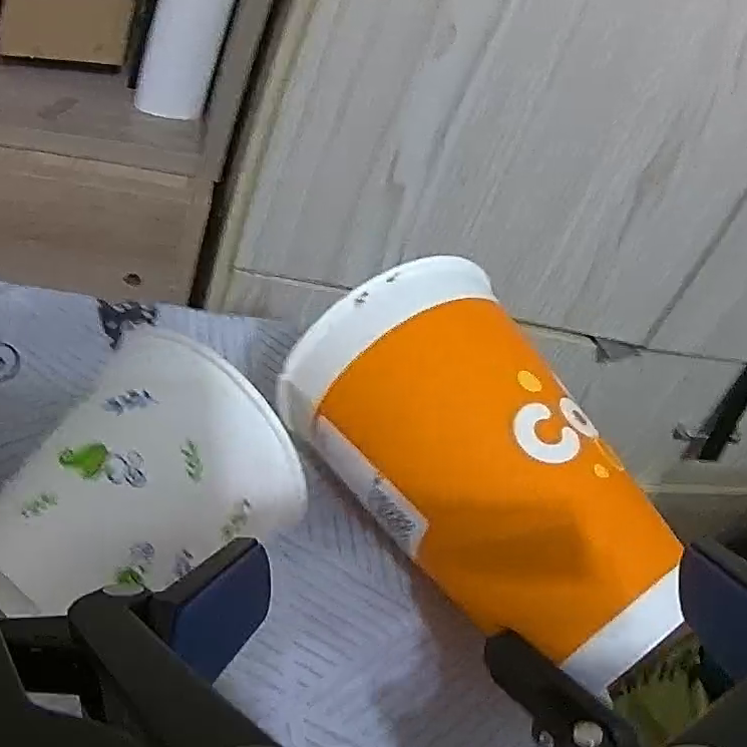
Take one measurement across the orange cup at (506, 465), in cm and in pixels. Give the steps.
Actual size: about 6.9 cm
Edges: (407, 556), (576, 402)
Size in the image = sqrt((576 - 407)^2 + (556 - 402)^2) = 229 px
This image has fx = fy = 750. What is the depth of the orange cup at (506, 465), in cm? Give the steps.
Distance from the camera = focal length * actual size / size in the image = 750 * 6.9 / 229 = 22.6 cm
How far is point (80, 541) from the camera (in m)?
0.152
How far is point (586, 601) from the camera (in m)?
0.200
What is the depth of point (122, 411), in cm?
17.4
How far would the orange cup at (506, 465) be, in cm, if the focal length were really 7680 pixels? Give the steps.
Distance from the camera = focal length * actual size / size in the image = 7680 * 6.9 / 229 = 231.4 cm
